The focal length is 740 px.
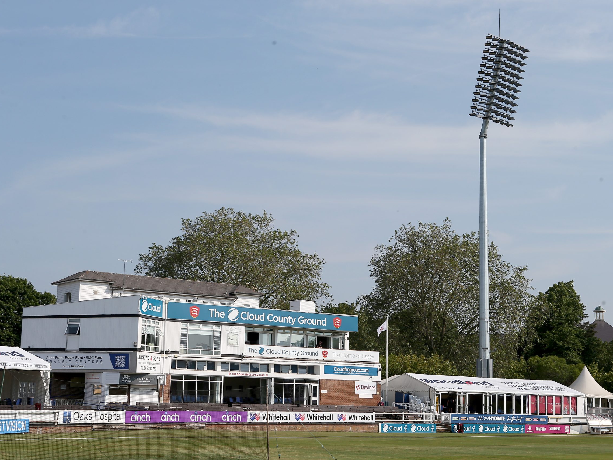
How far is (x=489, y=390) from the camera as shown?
197 feet

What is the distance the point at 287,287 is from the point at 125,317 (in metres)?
32.0

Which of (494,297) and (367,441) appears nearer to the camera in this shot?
(367,441)

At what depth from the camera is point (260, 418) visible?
46.0 metres

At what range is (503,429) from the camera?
2135 inches

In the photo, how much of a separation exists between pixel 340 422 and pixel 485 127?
31.1m

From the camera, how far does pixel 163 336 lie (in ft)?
166

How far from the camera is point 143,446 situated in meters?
29.9

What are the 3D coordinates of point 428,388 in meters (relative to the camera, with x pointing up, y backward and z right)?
(-12.00, -56.53, 9.24)

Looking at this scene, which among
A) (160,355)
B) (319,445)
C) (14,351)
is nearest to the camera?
(319,445)

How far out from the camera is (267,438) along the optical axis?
2158 centimetres

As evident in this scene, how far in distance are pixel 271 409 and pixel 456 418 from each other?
14403mm

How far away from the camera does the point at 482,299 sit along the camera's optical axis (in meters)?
65.0

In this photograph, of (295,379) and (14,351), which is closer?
(14,351)

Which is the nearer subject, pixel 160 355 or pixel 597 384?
pixel 160 355

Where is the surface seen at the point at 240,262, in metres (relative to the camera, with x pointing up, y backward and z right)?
(-3.43, -78.71, -6.96)

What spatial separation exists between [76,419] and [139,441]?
7.69 m

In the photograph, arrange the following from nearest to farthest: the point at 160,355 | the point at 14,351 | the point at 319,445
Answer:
the point at 319,445 → the point at 14,351 → the point at 160,355

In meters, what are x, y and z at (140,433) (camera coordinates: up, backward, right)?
(-10.25, -37.21, -8.36)

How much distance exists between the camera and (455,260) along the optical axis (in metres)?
79.2

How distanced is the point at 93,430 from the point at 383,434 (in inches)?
695

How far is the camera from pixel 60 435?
34974mm

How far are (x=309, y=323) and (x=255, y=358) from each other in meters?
5.72
